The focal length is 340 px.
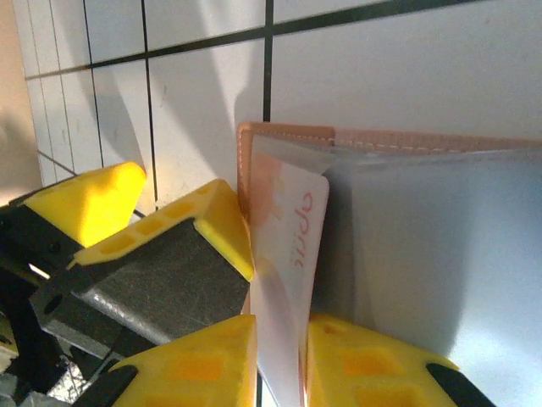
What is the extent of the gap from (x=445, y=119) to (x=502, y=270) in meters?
0.036

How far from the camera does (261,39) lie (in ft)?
0.382

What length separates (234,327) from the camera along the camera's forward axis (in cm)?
8.0

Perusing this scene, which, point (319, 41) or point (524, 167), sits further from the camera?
point (319, 41)

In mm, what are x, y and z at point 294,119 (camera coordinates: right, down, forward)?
(8, -29, 112)

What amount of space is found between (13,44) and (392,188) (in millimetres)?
652

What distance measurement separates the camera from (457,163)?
7.3cm

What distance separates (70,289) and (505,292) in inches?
4.17

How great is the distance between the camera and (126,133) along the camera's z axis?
0.225m

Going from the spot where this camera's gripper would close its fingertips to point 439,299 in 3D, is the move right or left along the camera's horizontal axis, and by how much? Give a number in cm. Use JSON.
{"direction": "right", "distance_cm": 3.9}

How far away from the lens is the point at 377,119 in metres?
0.090

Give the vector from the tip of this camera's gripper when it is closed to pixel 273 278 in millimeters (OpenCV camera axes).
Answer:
(-1, -12, 11)

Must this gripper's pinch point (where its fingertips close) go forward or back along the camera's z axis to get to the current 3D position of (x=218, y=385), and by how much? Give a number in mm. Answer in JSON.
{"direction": "back", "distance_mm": 35}

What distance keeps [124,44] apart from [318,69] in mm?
154

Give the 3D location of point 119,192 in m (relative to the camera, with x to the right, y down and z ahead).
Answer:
(-0.092, -0.009, 0.203)

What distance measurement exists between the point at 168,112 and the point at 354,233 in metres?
0.127

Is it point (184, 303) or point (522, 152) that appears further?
point (184, 303)

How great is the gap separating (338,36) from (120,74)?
17.0 centimetres

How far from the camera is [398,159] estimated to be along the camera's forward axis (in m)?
0.083

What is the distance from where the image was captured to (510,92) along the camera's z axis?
68mm

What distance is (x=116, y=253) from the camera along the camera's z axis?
0.320ft

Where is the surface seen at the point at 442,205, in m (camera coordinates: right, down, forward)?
(0.040, 0.000, 0.077)

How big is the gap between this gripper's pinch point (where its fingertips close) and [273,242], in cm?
2.6

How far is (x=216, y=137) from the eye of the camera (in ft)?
0.484

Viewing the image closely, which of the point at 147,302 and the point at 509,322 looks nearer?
the point at 509,322
